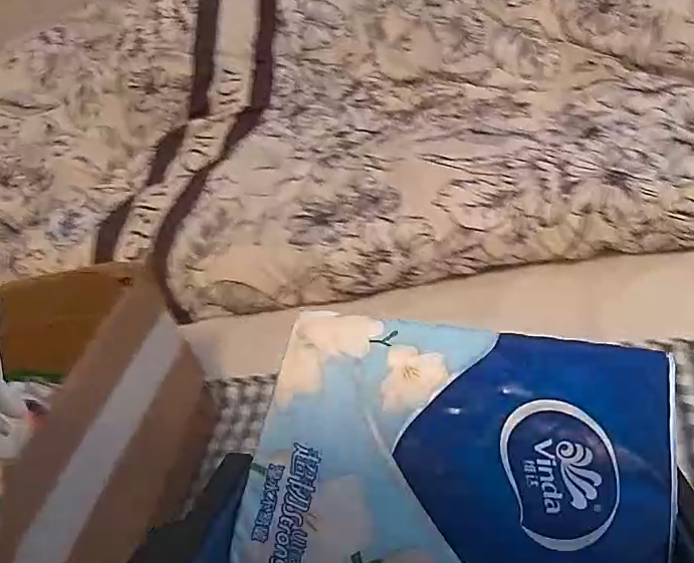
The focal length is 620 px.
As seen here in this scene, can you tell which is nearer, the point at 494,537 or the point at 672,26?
the point at 494,537

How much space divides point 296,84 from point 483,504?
0.84 meters

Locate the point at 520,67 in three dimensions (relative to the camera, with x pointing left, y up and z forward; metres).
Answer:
(-0.208, 0.268, 0.717)

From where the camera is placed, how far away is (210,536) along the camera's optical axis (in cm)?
8.9

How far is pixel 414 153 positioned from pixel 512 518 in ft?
1.81

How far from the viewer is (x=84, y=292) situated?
46.5 cm

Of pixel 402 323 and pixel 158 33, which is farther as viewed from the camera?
pixel 158 33

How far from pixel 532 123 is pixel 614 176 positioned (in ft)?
0.43

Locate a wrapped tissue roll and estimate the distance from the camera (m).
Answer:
[473,482], 0.093 m

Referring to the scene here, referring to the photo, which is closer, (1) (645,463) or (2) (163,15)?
(1) (645,463)

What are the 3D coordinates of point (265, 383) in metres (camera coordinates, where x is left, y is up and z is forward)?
(0.069, -0.085, 0.512)

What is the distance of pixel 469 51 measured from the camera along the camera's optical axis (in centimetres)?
74.2

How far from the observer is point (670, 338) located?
40.8 centimetres

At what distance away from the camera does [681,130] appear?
1.621 ft

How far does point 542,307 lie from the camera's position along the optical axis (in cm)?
48.7

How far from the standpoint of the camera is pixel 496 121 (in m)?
0.62

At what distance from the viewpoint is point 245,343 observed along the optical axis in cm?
58.3

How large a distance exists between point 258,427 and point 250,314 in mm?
173
